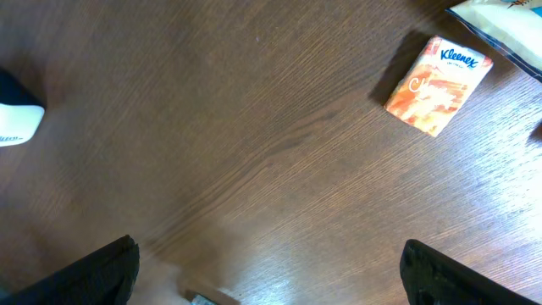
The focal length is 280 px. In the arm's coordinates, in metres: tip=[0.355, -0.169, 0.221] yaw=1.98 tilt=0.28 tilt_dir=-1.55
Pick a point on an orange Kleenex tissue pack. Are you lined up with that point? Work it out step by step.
Orange Kleenex tissue pack: pixel (450, 69)
Spot straight below the gripper: (323, 120)
Gap right in the picture ≈ 0.106 m
Gap up in the picture ≈ 0.058 m
Picture right, in the arm's axes = (cos(yaw), sin(yaw)) = (cos(1.98), sin(1.98)) = (-0.398, 0.917)
Picture up, in the arm's axes = (-sin(yaw), cos(yaw)) = (-0.917, -0.398)
Move = gap right · picture right + gap up · picture up = 0.106 · (-0.398, 0.917) + 0.058 · (-0.917, -0.398) = (-0.095, 0.074) m
Target = tip + move = (0.355, -0.169) + (-0.095, 0.074) = (0.260, -0.095) m
Length of the move = √((-0.095)² + 0.074²) = 0.120 m
Lined up (within 0.02 m)? 0.120 ≥ 0.02, so no
